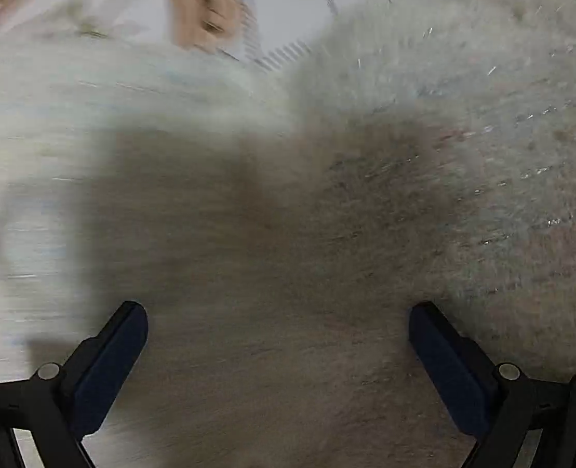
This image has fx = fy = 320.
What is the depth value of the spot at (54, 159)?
about 3 inches

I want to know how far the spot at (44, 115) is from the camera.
about 3 inches

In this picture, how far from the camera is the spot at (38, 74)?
about 3 inches

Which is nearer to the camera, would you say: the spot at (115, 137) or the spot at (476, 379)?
the spot at (476, 379)

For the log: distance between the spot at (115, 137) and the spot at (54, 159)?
about 1 inch

